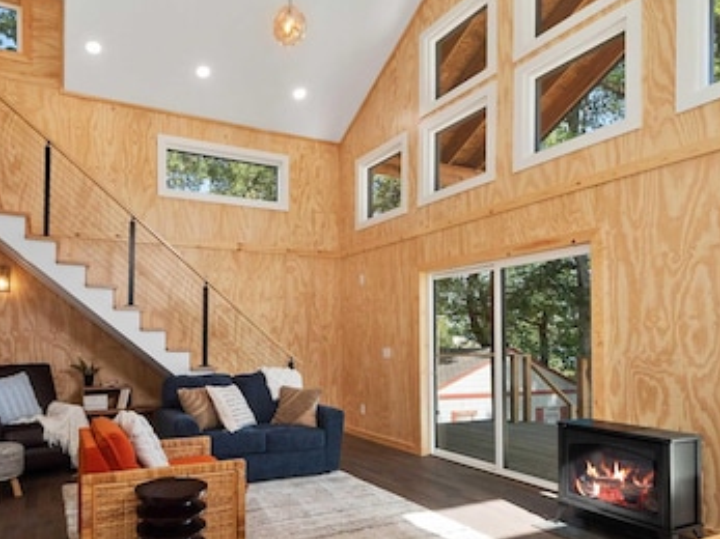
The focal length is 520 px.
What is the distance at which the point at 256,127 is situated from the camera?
7484mm

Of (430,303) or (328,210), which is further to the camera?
(328,210)

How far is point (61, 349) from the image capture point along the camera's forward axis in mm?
5757

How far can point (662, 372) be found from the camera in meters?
4.15

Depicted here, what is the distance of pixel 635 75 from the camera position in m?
4.59

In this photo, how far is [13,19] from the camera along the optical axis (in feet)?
20.2

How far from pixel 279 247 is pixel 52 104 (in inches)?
132

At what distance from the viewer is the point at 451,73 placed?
255 inches

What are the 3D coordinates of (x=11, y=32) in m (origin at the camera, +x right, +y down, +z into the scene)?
(-4.26, -2.84, 6.13)

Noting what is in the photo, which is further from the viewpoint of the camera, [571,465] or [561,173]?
[561,173]

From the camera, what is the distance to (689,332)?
403 cm

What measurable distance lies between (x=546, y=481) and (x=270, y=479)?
2.41m

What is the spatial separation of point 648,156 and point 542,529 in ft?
9.12

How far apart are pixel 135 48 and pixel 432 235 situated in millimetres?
4069

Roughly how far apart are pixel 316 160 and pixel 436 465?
466cm

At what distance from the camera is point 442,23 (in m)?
6.51

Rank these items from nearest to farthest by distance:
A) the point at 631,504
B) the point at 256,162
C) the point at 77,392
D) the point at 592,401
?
the point at 631,504 < the point at 592,401 < the point at 77,392 < the point at 256,162

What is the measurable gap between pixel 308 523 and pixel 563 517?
185 centimetres

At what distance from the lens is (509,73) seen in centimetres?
558

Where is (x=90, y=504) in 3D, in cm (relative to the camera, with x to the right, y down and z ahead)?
(-145, 126, 244)

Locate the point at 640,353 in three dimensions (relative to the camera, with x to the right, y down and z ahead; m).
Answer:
(2.01, 0.68, 4.30)

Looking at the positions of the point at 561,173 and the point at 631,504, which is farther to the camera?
the point at 561,173

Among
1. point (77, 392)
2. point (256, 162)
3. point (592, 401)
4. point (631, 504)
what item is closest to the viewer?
point (631, 504)
